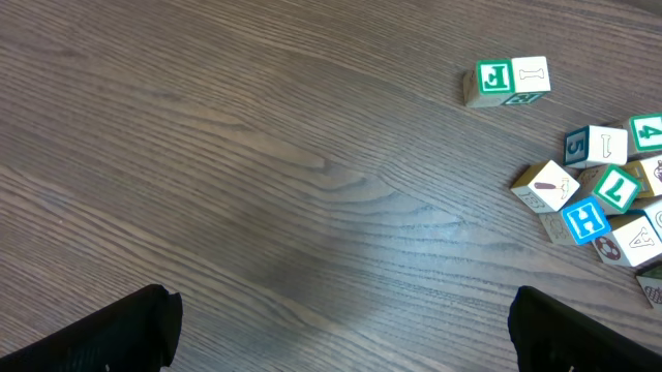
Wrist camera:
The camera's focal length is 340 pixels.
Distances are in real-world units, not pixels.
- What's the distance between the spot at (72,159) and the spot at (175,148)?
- 9.6 centimetres.
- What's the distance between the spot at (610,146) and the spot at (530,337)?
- 26.3 centimetres.
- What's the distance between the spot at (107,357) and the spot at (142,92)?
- 30.3 centimetres.
